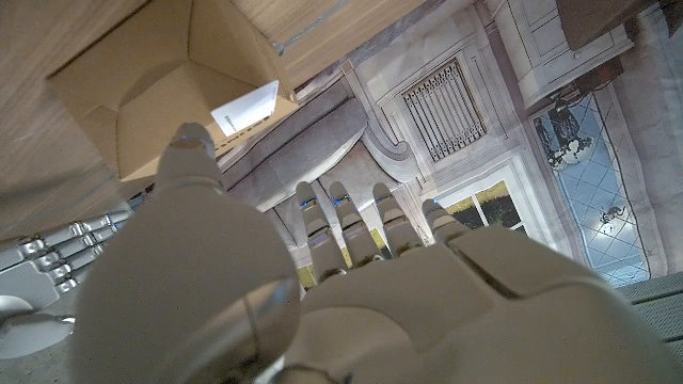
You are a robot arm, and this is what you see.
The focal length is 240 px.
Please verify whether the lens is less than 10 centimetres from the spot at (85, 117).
no
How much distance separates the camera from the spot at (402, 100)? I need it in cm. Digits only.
59.9
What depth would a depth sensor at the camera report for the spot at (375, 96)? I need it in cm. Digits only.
60.6
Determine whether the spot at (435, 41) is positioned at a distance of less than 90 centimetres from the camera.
yes
